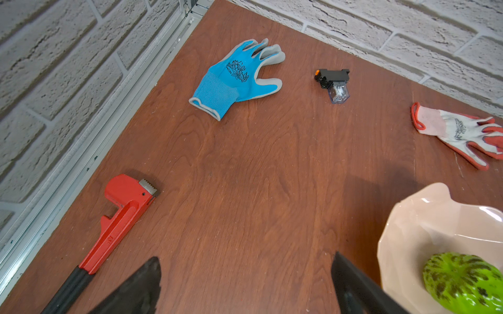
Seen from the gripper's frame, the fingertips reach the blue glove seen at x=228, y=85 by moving 3.7 cm left, 5.7 cm up and 28.8 cm forward.
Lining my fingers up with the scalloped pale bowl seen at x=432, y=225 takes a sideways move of 30.6 cm right.
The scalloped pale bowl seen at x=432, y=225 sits 29.1 cm from the camera.
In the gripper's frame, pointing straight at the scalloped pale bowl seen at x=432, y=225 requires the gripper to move down.
